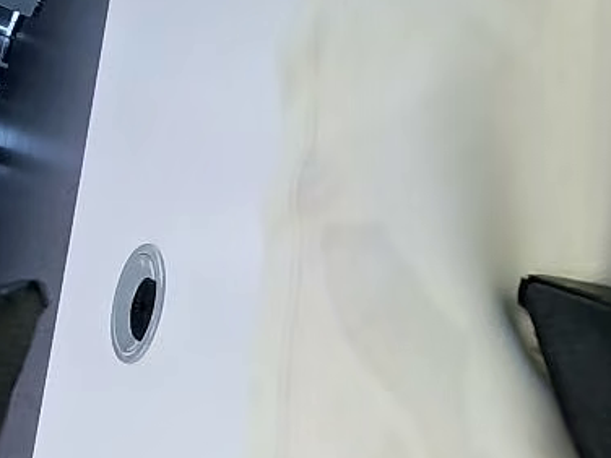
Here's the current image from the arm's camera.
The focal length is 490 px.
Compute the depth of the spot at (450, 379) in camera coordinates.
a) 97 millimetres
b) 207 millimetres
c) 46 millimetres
a) 97 millimetres

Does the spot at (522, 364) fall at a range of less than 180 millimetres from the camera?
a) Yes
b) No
a) Yes

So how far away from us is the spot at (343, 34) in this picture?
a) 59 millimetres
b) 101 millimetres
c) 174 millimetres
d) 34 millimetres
c) 174 millimetres

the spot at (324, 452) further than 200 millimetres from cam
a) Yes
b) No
b) No

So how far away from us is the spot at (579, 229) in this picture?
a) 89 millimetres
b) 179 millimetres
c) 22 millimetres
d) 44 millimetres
a) 89 millimetres

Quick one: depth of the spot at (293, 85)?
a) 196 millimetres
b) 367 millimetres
a) 196 millimetres

